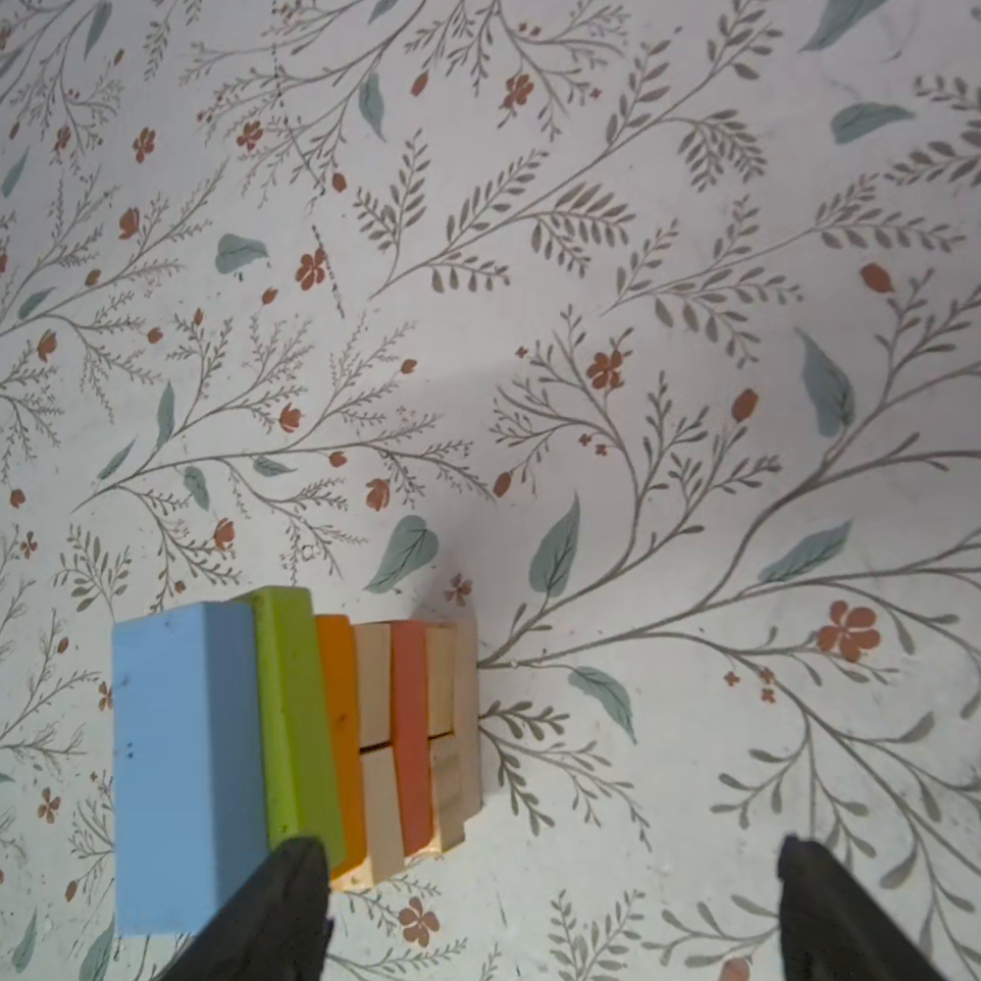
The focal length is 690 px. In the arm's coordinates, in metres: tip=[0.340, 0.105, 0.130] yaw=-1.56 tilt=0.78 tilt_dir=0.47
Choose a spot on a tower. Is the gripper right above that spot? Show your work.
Tower: at (301, 732)
Spot straight below the gripper: (709, 759)
Offset right in the image ≈ -0.076 m
Offset up in the image ≈ 0.013 m
Image right, in the arm's axes = (cos(yaw), sin(yaw)) = (cos(-1.56), sin(-1.56)) = (0.011, -1.000)
Image up, in the arm's axes = (-sin(yaw), cos(yaw)) = (1.000, 0.011)
Move = offset right * image right + offset up * image up = -0.076 * (0.011, -1.000) + 0.013 * (1.000, 0.011) = (0.012, 0.076) m
Target = tip + move = (0.340, 0.105) + (0.012, 0.076) = (0.352, 0.181) m
Distance to move = sqrt(0.012^2 + 0.076^2) = 0.077 m
Lined up (within 0.02 m)? 0.077 >= 0.02, so no
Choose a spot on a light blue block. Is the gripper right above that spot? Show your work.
Light blue block: at (181, 775)
Spot straight below the gripper: (709, 759)
Offset right in the image ≈ -0.087 m
Offset up in the image ≈ 0.006 m, ignoring height (the point only appears below the landing spot because of the viewpoint)
Image right, in the arm's axes = (cos(yaw), sin(yaw)) = (cos(-1.56), sin(-1.56)) = (0.011, -1.000)
Image up, in the arm's axes = (-sin(yaw), cos(yaw)) = (1.000, 0.011)
Move = offset right * image right + offset up * image up = -0.087 * (0.011, -1.000) + 0.006 * (1.000, 0.011) = (0.005, 0.087) m
Target = tip + move = (0.340, 0.105) + (0.005, 0.087) = (0.345, 0.192) m
Distance to move = sqrt(0.005^2 + 0.087^2) = 0.087 m
Lined up (within 0.02 m)? 0.087 >= 0.02, so no
